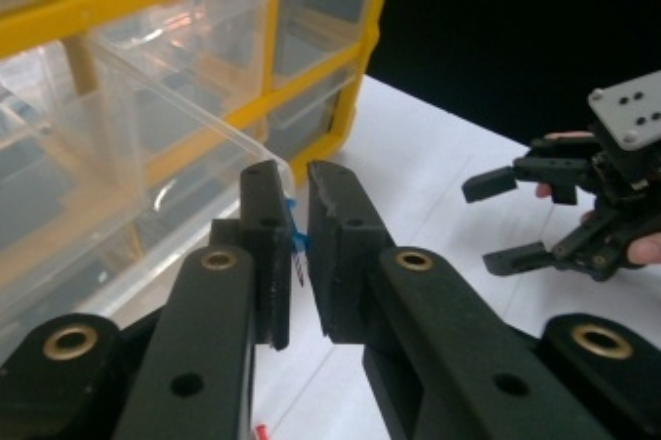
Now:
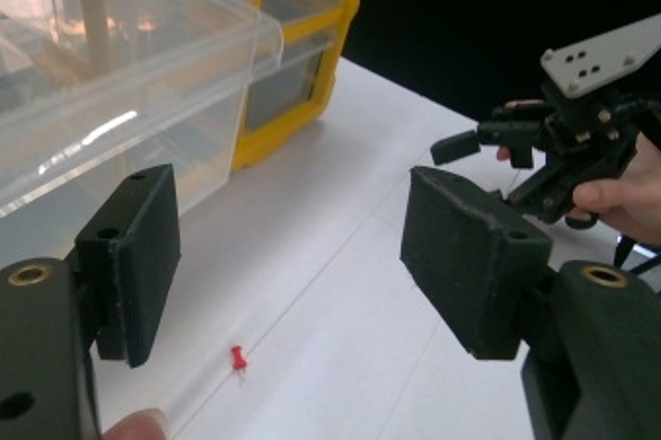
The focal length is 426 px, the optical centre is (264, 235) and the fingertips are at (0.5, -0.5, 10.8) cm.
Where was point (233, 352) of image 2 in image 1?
[258, 432]
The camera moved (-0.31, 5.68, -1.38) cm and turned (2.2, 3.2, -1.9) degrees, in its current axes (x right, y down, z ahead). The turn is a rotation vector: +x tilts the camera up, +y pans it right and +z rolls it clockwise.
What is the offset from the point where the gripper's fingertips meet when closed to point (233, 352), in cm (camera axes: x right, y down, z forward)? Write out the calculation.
In image 1: (258, 432)
Lens distortion: small
Without the rotation = (258, 432) rotated by (-2.2, -3.2, 1.9) degrees = (227, 452)
Parallax in y = 452 - 352 = 100 px
Pixels from centre = 452 - 235 = 217 px
Depth = (focal length * move down - pixels from centre * move ahead) / parallax = (426 * 5.68 - 217 * (-1.38)) / 100 = (2419.68 - (-299.46)) / 100 = 2719.14 / 100 = 27.2 cm
Right of the camera: about -1.9 cm
Down from the camera: about 7.6 cm
Offset = (right, down, depth) - fingertips = (-1.9, 7.6, 27.2) - (0.5, -0.5, 10.8) = (-2.4, 8.1, 16.4) cm
Between the fingers? no
